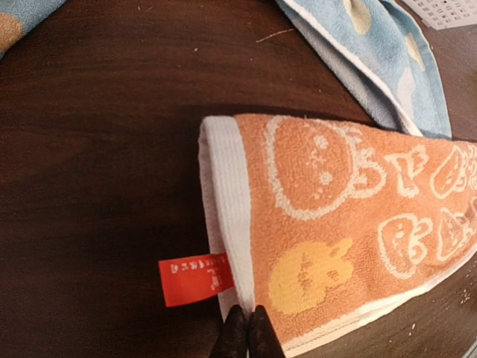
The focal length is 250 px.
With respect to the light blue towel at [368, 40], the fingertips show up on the left side of the frame.
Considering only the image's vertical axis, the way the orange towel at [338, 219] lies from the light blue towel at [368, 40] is down.
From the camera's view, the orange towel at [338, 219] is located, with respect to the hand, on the right.
